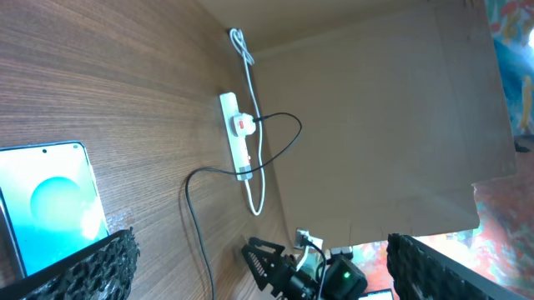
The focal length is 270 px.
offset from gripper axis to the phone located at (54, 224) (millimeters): 160 left / 67 down
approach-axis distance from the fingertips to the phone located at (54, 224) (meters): 0.086
